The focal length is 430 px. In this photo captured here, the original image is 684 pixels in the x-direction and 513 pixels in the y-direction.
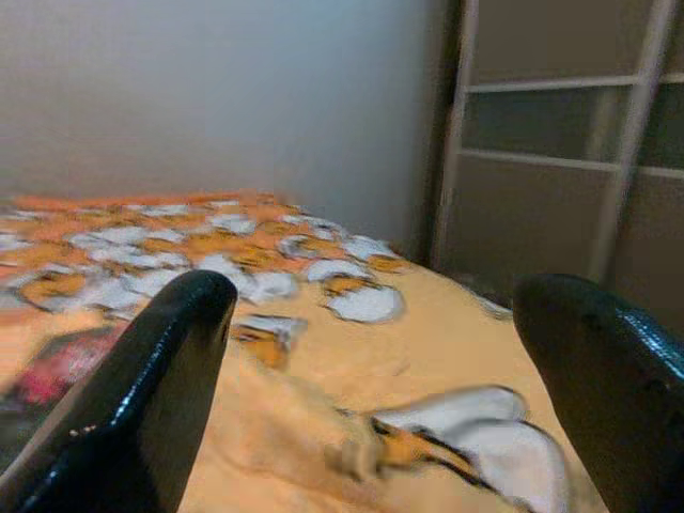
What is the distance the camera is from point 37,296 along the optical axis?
0.682 metres

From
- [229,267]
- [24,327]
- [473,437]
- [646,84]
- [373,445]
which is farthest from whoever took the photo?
[646,84]

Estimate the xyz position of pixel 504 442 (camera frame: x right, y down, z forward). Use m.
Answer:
(0.164, 0.185, 0.429)

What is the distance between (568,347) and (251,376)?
35.4 centimetres

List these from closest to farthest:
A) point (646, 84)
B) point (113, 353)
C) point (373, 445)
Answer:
point (113, 353), point (373, 445), point (646, 84)

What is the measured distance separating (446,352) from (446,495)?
0.795ft

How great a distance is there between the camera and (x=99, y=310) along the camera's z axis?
63.0 centimetres

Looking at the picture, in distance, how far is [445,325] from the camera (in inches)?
25.21

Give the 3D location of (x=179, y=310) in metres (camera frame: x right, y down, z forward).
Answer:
(-0.028, 0.010, 0.077)

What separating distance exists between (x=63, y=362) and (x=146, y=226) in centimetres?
66.3

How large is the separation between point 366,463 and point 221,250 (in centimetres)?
66.2

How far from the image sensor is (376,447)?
362 millimetres

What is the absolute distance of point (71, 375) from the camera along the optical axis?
446 millimetres

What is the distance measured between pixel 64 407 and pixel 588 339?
8.3 centimetres

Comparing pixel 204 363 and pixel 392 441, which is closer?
pixel 204 363

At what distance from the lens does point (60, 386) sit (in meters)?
0.434

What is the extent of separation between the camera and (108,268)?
79.7 cm

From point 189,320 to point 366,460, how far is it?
0.314 metres

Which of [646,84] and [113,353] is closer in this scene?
[113,353]

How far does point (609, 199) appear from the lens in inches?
45.29

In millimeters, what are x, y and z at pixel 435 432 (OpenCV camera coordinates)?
(96, 176, 432)

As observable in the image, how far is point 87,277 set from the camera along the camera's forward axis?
756mm
